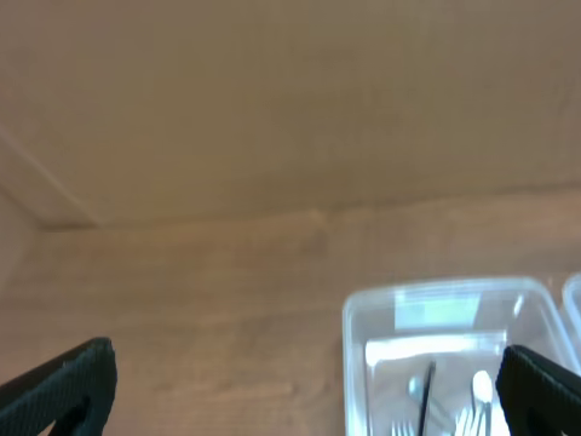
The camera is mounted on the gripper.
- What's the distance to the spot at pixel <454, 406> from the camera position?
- 0.384 meters
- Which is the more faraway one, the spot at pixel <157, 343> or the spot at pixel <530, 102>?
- The spot at pixel <157, 343>
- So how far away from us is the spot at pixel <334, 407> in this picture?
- 0.411 meters
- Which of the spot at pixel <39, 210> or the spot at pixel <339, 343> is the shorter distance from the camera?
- The spot at pixel <339, 343>
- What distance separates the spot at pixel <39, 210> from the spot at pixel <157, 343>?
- 0.319 meters
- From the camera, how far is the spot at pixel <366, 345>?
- 0.442 meters
